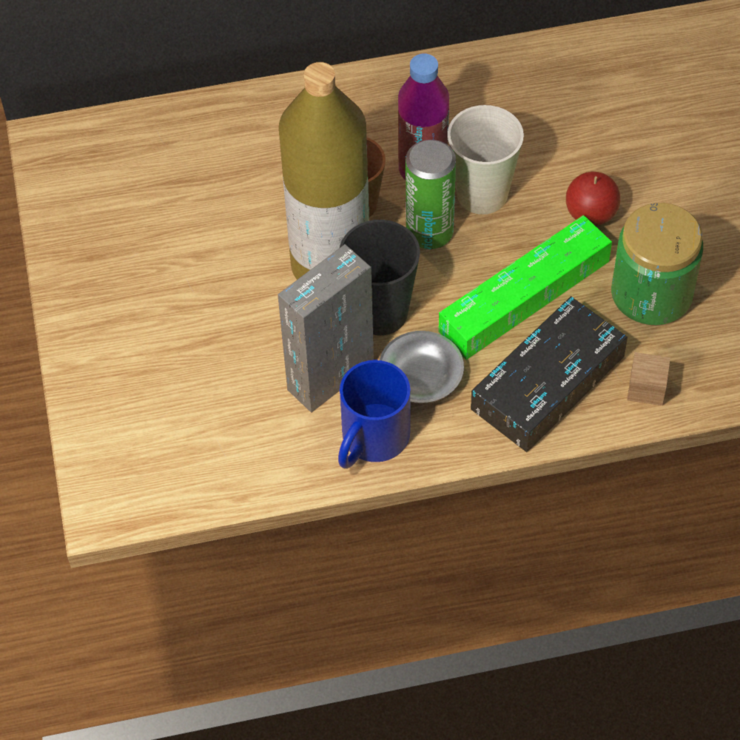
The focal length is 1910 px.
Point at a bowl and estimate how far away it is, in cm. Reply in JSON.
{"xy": [426, 364], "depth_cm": 203.1}
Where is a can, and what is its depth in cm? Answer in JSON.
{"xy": [430, 193], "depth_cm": 202.5}
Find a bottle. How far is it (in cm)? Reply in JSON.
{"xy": [422, 107], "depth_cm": 205.5}
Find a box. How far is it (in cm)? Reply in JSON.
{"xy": [525, 286], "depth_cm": 203.9}
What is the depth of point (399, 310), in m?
2.018
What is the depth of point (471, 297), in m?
2.033
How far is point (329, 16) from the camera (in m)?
2.361
